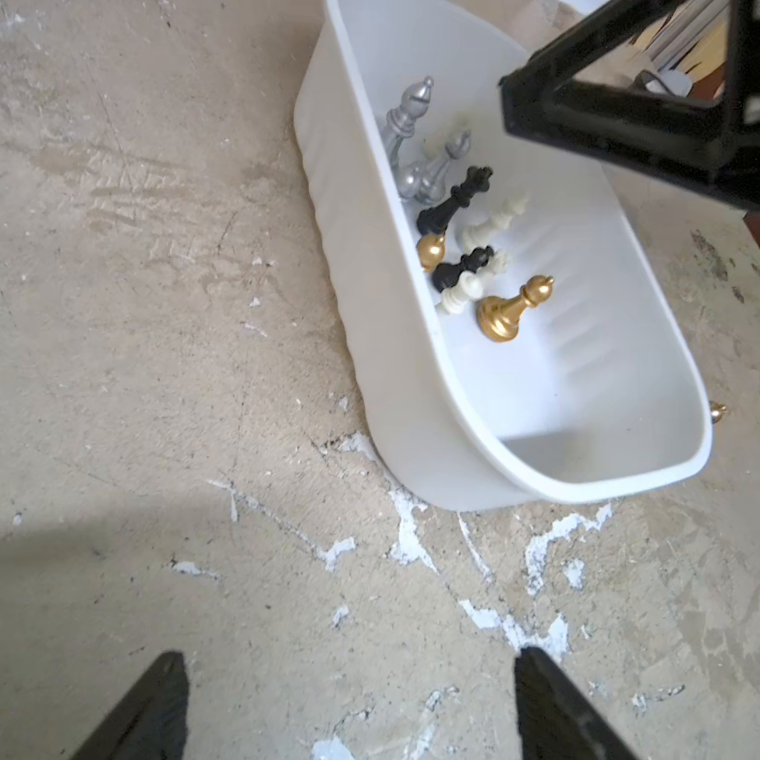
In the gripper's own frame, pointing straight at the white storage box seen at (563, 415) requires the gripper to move down.
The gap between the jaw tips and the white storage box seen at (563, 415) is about 22.6 centimetres.
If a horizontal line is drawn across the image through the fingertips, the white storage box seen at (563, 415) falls above it.
